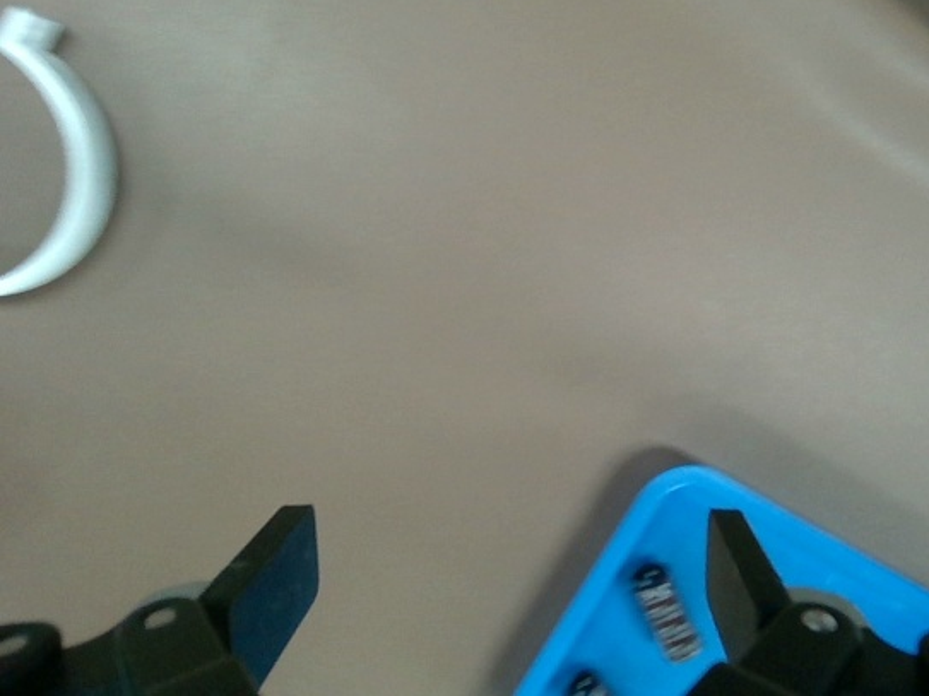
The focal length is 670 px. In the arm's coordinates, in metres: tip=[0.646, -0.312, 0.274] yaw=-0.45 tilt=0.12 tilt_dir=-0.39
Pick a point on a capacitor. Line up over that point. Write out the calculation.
Capacitor: pixel (659, 616)
Spot straight below the gripper: (488, 354)
Error right in the picture ≈ 0.108 m
Error up in the picture ≈ -0.179 m
Picture right, in the arm's axes = (cos(yaw), sin(yaw)) = (cos(-0.45), sin(-0.45)) = (0.900, -0.435)
Picture up, in the arm's axes = (-sin(yaw), cos(yaw)) = (0.435, 0.900)
Move = error right * picture right + error up * picture up = 0.108 * (0.900, -0.435) + (-0.179) * (0.435, 0.900) = (0.019, -0.208) m
Target = tip + move = (0.646, -0.312) + (0.019, -0.208) = (0.665, -0.520) m
Length of the move = sqrt(0.019^2 + (-0.208)^2) = 0.209 m
Lined up before the move (within 0.02 m)? 0.209 >= 0.02, so no
